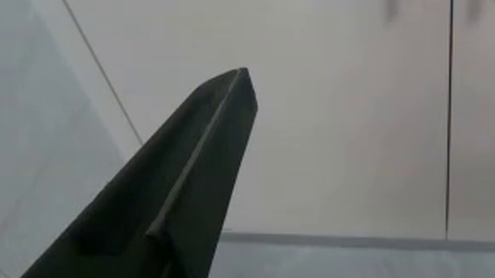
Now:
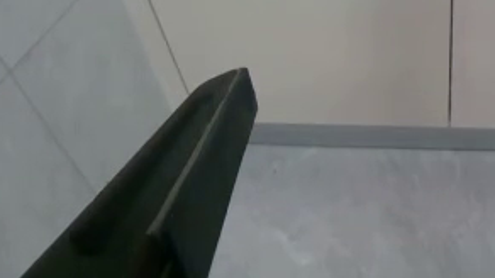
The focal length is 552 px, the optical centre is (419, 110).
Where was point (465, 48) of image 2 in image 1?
[461, 175]
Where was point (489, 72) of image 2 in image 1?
[486, 195]
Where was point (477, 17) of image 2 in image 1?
[473, 151]
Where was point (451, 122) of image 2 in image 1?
[448, 234]
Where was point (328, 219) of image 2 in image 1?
out of view
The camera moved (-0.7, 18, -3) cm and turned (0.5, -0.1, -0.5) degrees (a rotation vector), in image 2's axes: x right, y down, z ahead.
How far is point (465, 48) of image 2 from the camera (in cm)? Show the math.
Match in image 1: (461, 175)
Lens distortion: small
With the camera's turn undone = (461, 175) rotated by (-0.5, 0.1, 0.5) degrees = (461, 180)
Parallax in y = 180 - 48 = 132 px
Pixels from centre = 180 - 110 = 70 px
Depth = (focal length · move down - pixels from centre · move ahead) / parallax = (552 · 18 - 70 · (-3)) / 132 = (9936 - (-210)) / 132 = 10146 / 132 = 76.9 cm
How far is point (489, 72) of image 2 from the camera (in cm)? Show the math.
Match in image 1: (486, 195)
Lens distortion: small
With the camera's turn undone = (486, 195) rotated by (-0.5, 0.1, 0.5) degrees = (486, 201)
Parallax in y = 201 - 72 = 129 px
Pixels from centre = 201 - 110 = 91 px
Depth = (focal length · move down - pixels from centre · move ahead) / parallax = (552 · 18 - 91 · (-3)) / 129 = (9936 - (-273)) / 129 = 10209 / 129 = 79.1 cm
